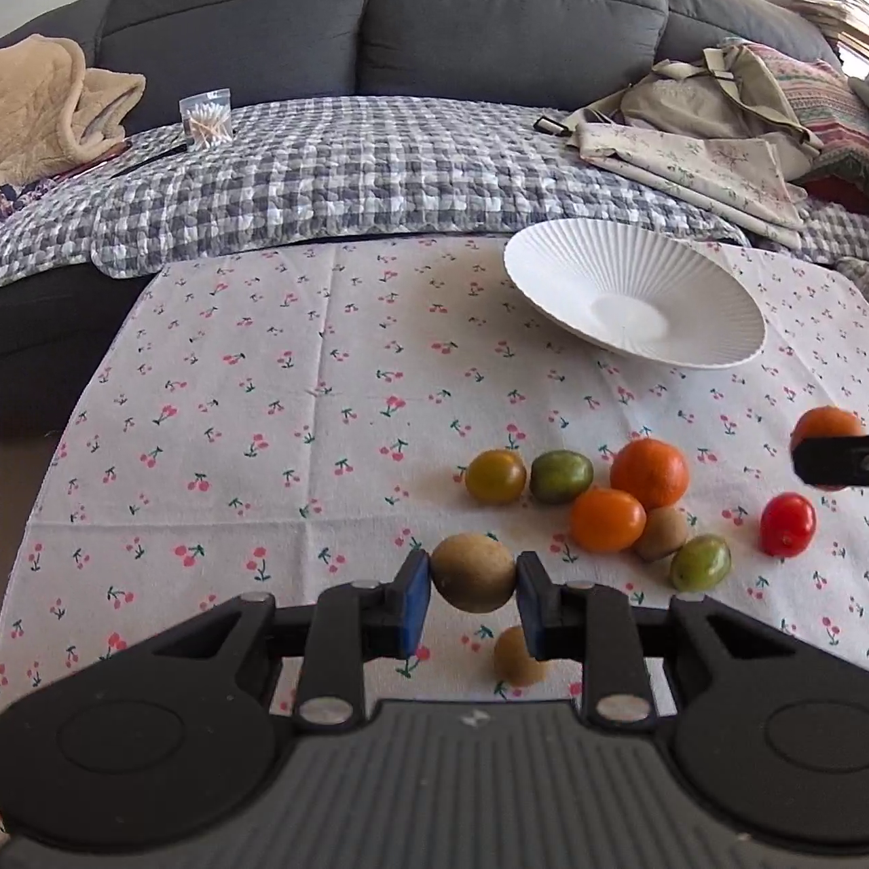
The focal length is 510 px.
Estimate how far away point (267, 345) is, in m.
0.34
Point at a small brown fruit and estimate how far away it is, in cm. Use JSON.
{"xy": [471, 567], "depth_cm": 14.2}
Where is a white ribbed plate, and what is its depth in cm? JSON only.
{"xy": [637, 291], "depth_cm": 41.4}
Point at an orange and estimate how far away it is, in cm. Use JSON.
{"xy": [648, 468], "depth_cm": 24.9}
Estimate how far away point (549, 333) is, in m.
0.37
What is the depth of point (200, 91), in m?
0.69
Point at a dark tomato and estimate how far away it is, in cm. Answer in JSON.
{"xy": [787, 521], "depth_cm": 23.8}
